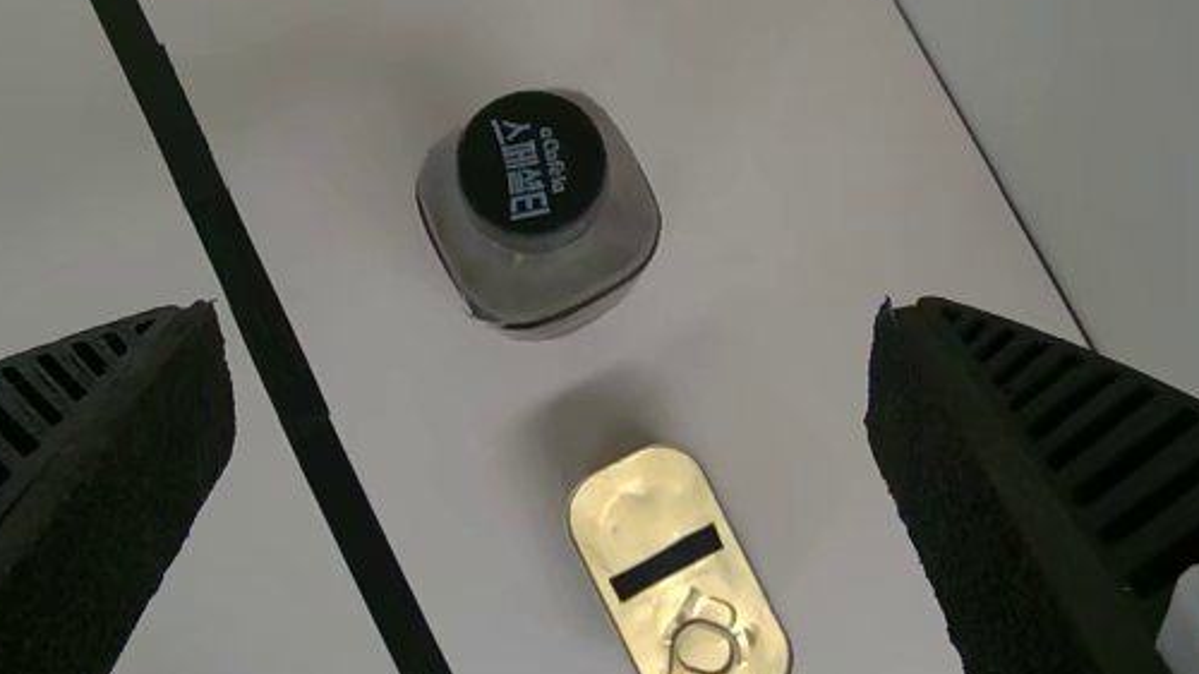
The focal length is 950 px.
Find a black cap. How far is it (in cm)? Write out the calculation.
Location: (533, 149)
Endpoints: (459, 164), (605, 164)
Apparent size = 605 - 459 = 146 px
Physical size ≈ 3.7 cm
Depth = focal length × physical size / apparent size = 950 × 3.7 / 146 = 24.1 cm
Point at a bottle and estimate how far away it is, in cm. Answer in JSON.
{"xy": [538, 209], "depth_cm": 23.7}
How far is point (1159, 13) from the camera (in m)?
0.291
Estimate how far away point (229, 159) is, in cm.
40.2
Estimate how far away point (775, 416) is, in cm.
39.7
